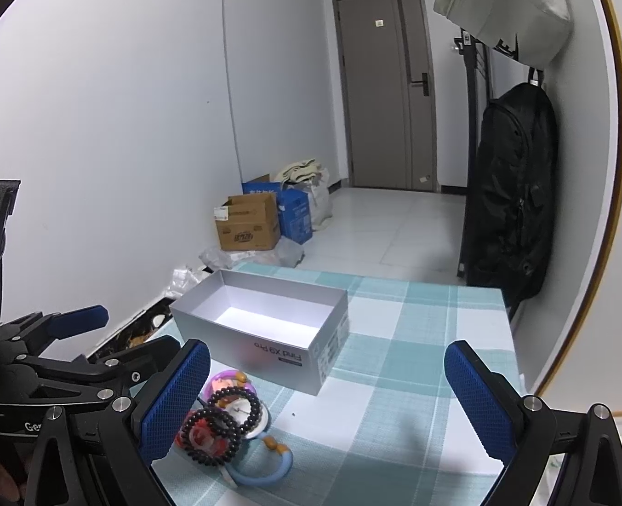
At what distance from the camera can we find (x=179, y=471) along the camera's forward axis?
0.17m

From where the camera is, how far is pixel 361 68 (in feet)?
7.01

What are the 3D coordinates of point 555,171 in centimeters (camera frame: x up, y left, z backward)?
(14.8, -42.5, -34.4)

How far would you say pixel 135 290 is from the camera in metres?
0.97

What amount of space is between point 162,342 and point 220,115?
1384 mm

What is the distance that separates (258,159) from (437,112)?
1576 mm

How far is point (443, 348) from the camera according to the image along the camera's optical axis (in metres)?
0.27

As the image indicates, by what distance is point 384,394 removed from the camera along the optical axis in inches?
9.12

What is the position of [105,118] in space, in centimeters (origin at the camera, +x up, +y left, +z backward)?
(47.9, 74.2, -72.7)

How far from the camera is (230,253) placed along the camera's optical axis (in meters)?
1.28

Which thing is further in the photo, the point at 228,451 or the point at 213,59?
the point at 213,59

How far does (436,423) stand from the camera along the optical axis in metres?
0.19

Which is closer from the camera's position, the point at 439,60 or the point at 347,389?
the point at 347,389

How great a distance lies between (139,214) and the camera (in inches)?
37.52

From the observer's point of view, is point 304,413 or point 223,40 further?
point 223,40

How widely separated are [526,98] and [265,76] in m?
1.54

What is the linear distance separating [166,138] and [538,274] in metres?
1.30
